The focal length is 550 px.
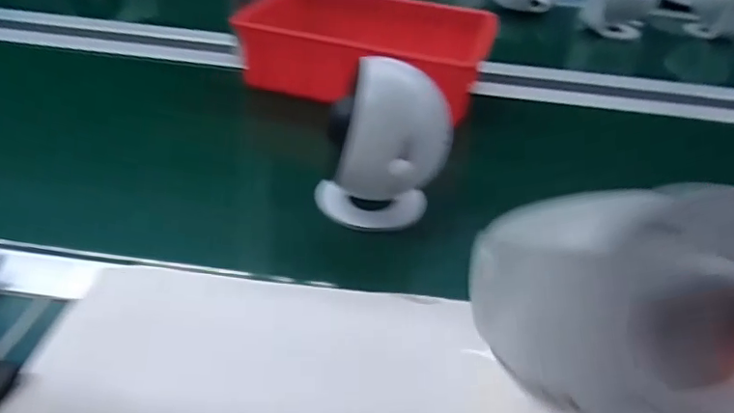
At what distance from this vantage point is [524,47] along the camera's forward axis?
104.8 centimetres

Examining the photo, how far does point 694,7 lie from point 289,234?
84.9cm

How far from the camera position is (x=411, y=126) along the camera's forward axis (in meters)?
0.414

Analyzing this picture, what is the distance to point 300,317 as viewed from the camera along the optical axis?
400 mm

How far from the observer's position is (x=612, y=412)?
0.595ft

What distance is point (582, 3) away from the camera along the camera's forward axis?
3.169 ft

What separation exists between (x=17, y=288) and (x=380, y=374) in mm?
260

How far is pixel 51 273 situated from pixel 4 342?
0.072m

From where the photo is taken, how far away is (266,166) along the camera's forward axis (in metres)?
0.844

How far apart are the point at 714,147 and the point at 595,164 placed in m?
0.160

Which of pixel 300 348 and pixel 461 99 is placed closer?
pixel 300 348

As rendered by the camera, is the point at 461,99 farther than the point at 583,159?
No

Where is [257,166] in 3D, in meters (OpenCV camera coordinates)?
(-0.171, -0.063, 0.852)

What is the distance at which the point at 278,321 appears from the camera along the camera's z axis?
394 mm

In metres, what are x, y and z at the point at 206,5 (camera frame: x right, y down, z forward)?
(-0.333, -0.417, 1.129)

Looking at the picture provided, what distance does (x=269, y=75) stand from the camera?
2.045 feet

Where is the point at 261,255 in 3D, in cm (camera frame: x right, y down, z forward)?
(-17.4, 8.0, 89.8)

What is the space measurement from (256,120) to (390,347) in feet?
1.701

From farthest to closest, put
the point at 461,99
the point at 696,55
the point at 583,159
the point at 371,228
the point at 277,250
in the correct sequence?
the point at 696,55 > the point at 277,250 > the point at 583,159 > the point at 461,99 > the point at 371,228

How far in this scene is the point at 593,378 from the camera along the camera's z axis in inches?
7.28

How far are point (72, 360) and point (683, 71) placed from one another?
1.074m

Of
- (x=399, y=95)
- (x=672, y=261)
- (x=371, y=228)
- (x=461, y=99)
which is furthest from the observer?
(x=461, y=99)

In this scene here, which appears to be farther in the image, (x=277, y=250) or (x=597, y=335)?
(x=277, y=250)
